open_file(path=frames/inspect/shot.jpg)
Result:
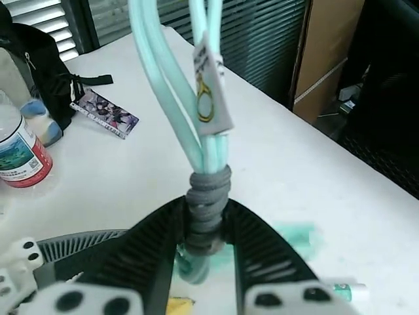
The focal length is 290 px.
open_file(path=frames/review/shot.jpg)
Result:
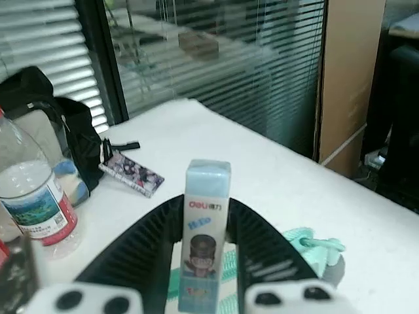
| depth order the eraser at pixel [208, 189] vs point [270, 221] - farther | point [270, 221] |
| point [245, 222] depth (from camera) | 11.6 cm |
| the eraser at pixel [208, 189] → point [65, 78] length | 59.1 cm |
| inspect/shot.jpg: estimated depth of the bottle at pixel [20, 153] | 36.6 cm |
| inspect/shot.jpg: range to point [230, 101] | 58.8 cm |
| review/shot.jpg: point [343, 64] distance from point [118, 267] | 118.8 cm |
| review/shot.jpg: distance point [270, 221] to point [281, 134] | 77.1 cm |
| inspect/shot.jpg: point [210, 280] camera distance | 37.7 cm |
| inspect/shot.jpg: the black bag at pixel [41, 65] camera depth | 43.0 cm |
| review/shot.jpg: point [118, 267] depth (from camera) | 8.7 cm |
